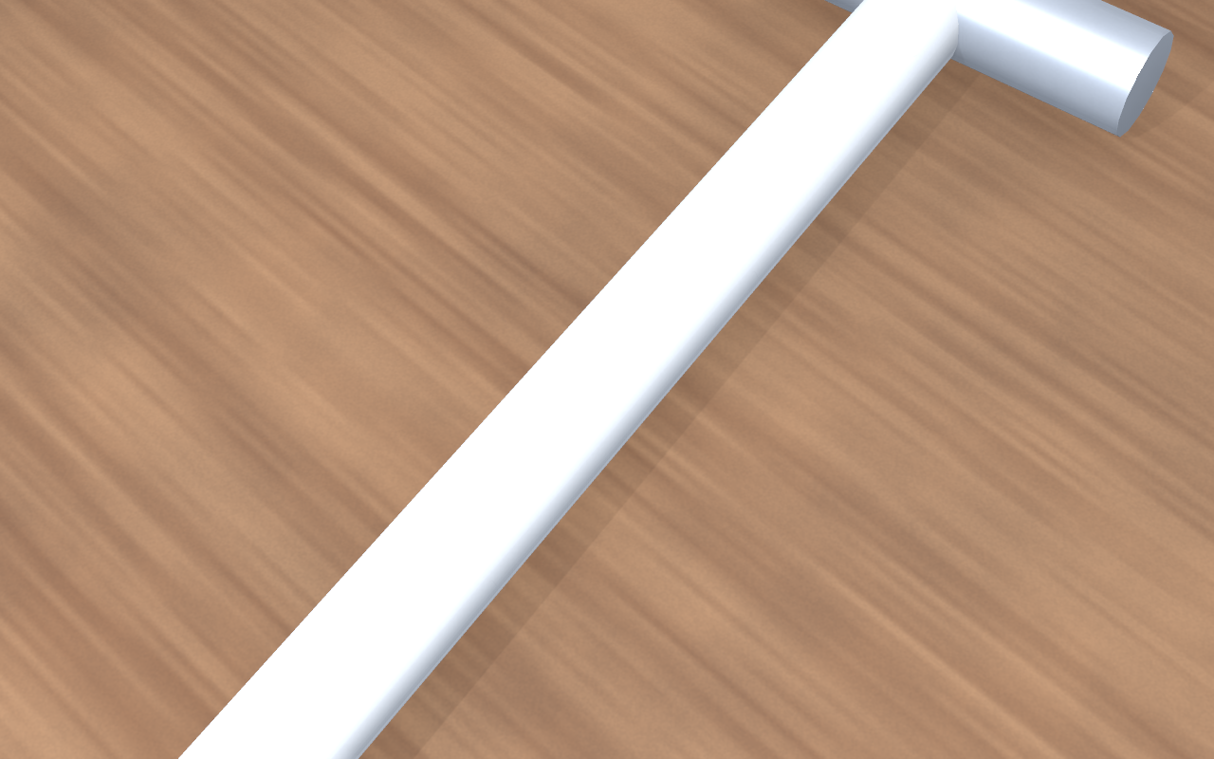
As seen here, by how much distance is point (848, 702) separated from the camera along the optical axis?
372mm

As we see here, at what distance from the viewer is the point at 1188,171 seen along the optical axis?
0.450m

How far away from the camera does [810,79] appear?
0.436 metres

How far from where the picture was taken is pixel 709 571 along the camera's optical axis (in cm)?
38.9

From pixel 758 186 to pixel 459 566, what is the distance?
0.112 metres

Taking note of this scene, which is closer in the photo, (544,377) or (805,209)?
(544,377)

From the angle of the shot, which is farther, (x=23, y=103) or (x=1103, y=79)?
(x=23, y=103)

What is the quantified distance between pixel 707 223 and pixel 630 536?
0.228ft

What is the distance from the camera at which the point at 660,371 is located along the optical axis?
39.5cm

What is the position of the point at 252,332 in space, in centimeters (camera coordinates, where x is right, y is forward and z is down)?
(-7.9, 42.6, -1.0)

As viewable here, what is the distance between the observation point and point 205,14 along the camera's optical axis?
486 mm

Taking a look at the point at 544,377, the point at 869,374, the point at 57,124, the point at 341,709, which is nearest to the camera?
the point at 341,709

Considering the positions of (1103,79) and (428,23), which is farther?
(428,23)

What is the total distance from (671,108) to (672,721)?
16.2 cm

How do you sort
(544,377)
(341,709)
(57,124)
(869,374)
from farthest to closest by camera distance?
1. (57,124)
2. (869,374)
3. (544,377)
4. (341,709)

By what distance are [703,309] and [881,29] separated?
8.9 centimetres

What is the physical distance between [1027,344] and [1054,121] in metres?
0.068

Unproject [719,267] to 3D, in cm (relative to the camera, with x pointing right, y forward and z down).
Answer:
(2.4, 40.6, -2.4)

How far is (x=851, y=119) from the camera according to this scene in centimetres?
43.1

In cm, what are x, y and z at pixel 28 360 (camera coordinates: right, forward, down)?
(-12.8, 42.3, -0.4)

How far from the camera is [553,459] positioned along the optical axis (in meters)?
0.378

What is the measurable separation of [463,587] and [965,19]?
190 mm

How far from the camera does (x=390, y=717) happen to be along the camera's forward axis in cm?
35.9
